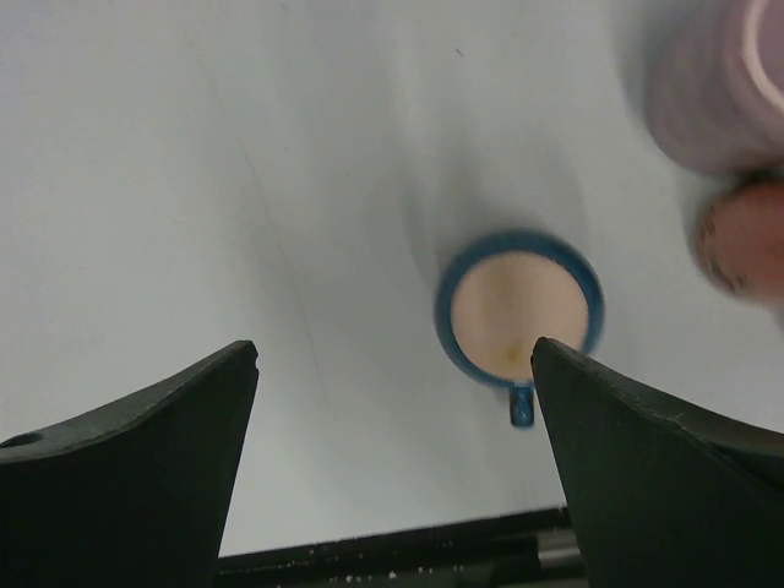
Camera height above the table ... 29.0 cm
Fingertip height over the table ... 14.7 cm
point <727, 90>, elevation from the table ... 7.6 cm
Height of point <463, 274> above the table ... 5.9 cm
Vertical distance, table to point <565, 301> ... 6.3 cm
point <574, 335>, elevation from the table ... 6.3 cm
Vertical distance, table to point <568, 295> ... 6.3 cm
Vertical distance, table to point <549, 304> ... 6.4 cm
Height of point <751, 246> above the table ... 4.4 cm
